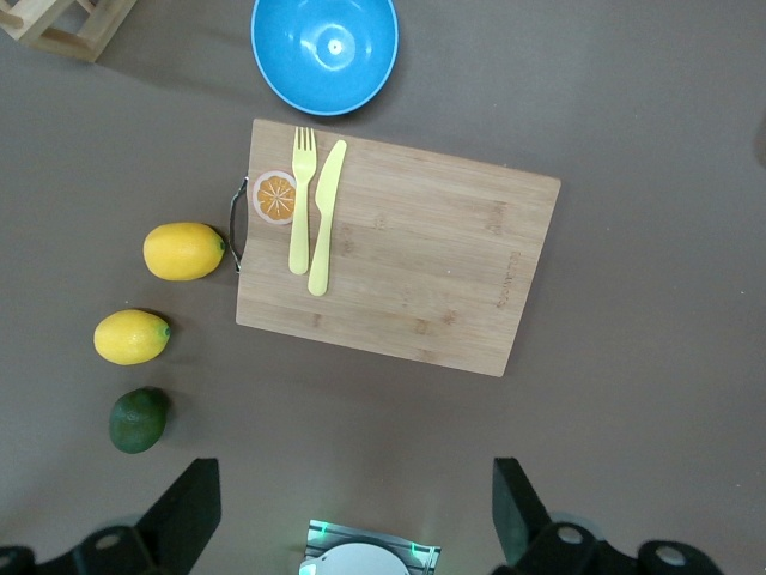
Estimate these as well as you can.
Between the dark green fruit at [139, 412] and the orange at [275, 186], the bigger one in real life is the dark green fruit.
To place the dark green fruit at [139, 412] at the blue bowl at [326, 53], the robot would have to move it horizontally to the right in the image.
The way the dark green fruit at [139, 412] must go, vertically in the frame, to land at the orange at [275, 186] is up.
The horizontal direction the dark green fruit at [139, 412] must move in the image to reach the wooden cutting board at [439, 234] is right.
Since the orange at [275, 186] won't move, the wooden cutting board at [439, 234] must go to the left in the image to meet it.
